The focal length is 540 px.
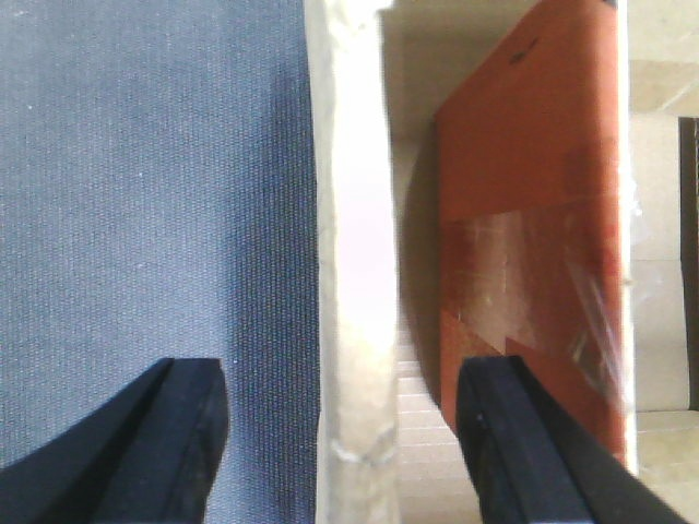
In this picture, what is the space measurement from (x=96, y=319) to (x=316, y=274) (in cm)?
10.8

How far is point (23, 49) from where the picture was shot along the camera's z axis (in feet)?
0.869

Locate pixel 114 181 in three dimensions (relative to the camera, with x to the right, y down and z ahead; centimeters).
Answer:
(-10.8, -2.7, 26.7)

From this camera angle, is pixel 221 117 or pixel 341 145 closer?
pixel 341 145

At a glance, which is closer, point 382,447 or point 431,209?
point 382,447

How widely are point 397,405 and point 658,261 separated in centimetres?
24.8

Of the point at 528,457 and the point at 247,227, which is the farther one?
the point at 247,227

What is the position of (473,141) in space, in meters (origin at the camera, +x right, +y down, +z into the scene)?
(0.053, -0.037, 0.210)

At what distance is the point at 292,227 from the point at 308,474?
119mm

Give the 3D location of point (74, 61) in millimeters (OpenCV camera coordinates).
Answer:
(-127, -85, 267)

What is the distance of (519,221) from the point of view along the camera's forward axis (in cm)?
16.4

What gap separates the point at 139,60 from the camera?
27.0 cm

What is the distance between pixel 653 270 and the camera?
0.909ft

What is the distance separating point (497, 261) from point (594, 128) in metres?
0.064

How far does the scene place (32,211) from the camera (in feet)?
0.861

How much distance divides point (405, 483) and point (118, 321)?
0.160 metres

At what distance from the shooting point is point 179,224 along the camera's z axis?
0.884 feet

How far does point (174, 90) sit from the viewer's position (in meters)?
0.271

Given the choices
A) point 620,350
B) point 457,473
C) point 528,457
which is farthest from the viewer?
point 457,473

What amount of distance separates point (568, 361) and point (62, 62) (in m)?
0.258

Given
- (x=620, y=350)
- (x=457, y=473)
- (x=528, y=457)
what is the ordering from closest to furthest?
(x=528, y=457) → (x=620, y=350) → (x=457, y=473)

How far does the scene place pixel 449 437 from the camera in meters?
0.267

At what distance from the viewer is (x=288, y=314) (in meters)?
0.267
